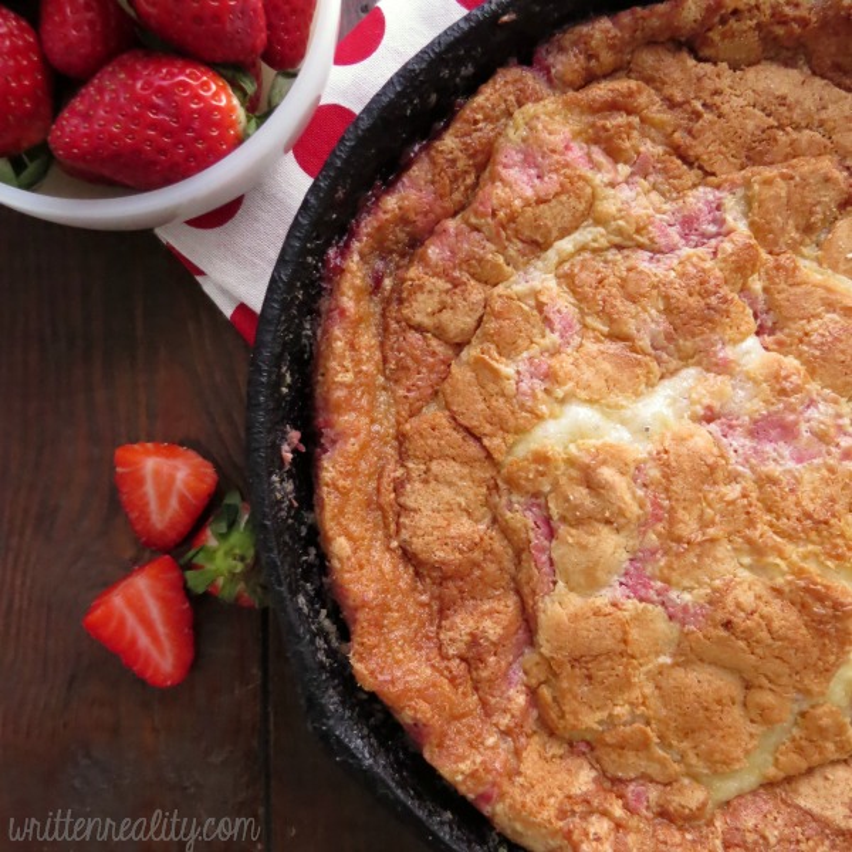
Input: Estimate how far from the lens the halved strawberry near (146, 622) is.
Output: 401 millimeters
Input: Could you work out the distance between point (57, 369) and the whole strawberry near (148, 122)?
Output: 89 millimeters
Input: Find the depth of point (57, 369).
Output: 414 millimeters
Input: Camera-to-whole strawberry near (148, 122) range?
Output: 353 millimeters
